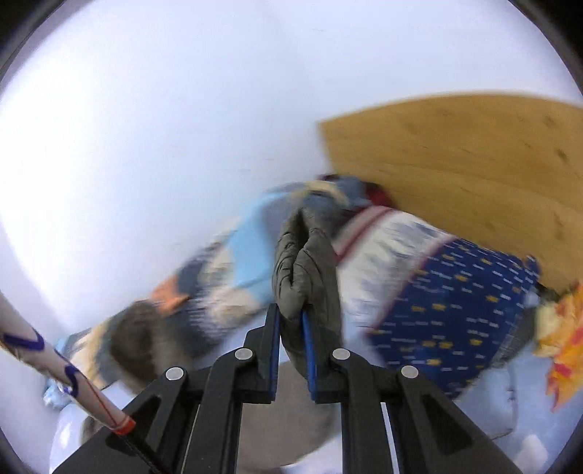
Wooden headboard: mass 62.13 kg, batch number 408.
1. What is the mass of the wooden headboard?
The wooden headboard has a mass of 62.13 kg.
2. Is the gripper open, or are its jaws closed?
Closed, pinching something
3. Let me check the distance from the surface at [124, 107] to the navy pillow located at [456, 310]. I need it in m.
1.325m
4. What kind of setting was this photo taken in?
It shows a bed against a pale wall, with a wooden headboard.
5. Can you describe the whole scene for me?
Black gripper jaws reach in from the bottom of the view and hold up a bunched piece of dark grey fabric. Behind it, patterned pillows or fabrics in navy, white and light blue lie on a bed with a wooden headboard. A plain pale wall fills much of the background.
